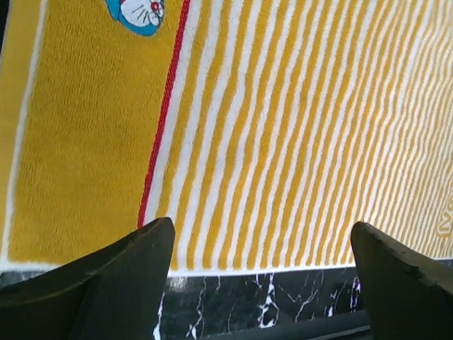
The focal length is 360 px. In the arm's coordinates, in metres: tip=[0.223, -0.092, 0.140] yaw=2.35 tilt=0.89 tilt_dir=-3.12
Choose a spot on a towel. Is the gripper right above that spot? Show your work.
Towel: pixel (268, 101)
Spot straight below the gripper: (142, 171)
Offset right in the picture ≈ 0.108 m
Offset up in the picture ≈ 0.042 m
Picture right, in the arm's axes = (cos(yaw), sin(yaw)) = (cos(2.35), sin(2.35)) = (-0.703, 0.711)
Picture up, in the arm's axes = (-sin(yaw), cos(yaw)) = (-0.711, -0.703)
Move = offset right × picture right + offset up × picture up = 0.108 × (-0.703, 0.711) + 0.042 × (-0.711, -0.703) = (-0.106, 0.047) m
New position = tip + move = (0.223, -0.092) + (-0.106, 0.047) = (0.117, -0.045) m
Length of the move = √((-0.106)² + 0.047²) = 0.116 m
Lined up (within 0.02 m)? 0.116 ≥ 0.02, so no
